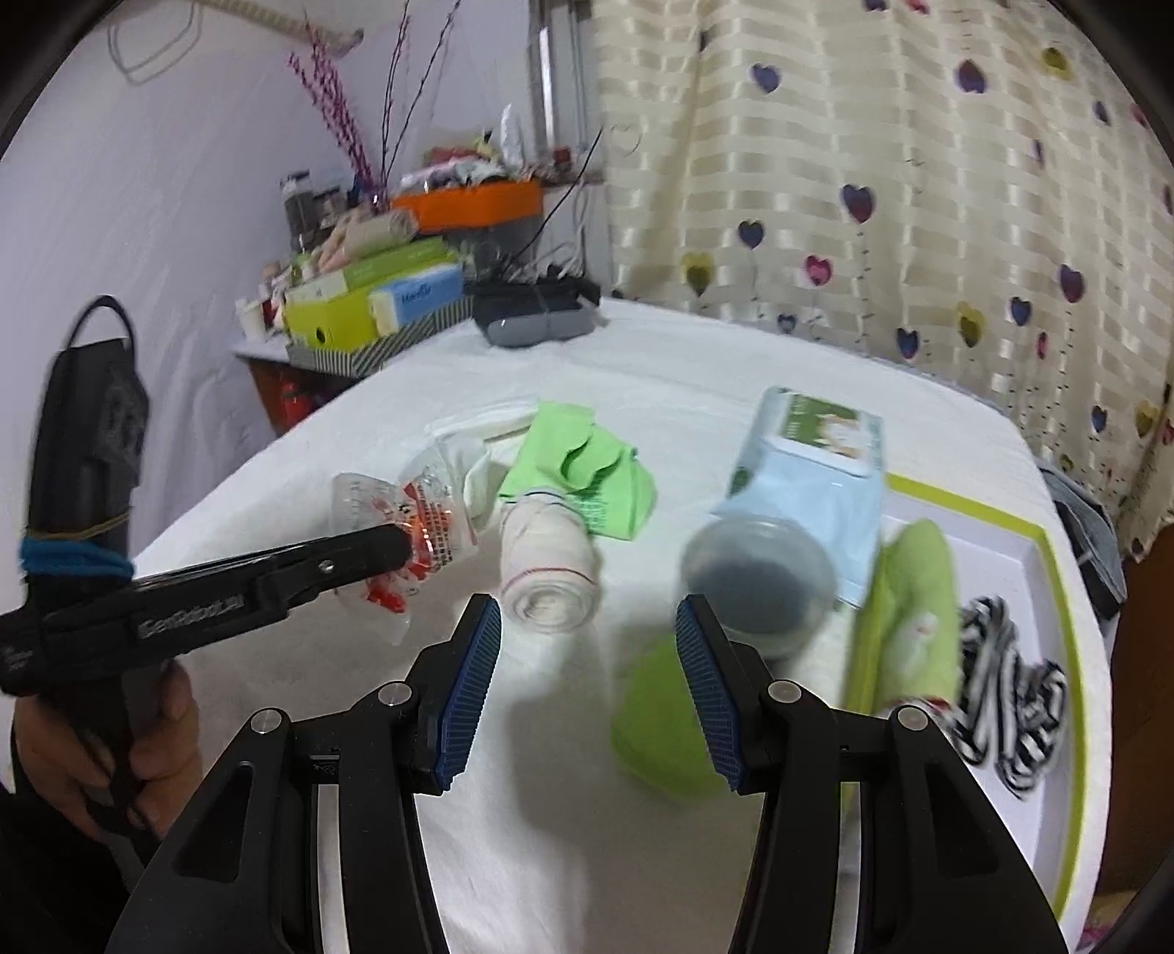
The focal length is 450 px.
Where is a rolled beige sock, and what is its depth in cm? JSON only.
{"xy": [547, 580], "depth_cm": 19.8}
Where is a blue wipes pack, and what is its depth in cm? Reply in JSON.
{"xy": [808, 456], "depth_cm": 21.3}
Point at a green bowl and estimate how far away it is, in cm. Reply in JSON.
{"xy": [665, 727], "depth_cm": 12.8}
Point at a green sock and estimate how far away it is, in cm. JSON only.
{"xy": [918, 617], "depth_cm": 15.2}
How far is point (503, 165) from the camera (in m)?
0.71
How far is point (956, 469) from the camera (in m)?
0.30
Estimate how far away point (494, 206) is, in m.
0.69
